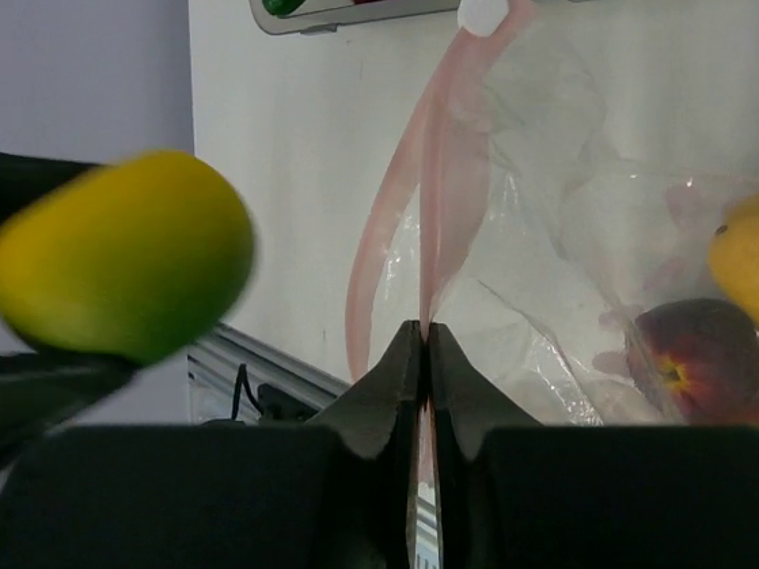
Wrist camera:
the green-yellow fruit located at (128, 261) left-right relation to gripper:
Left.
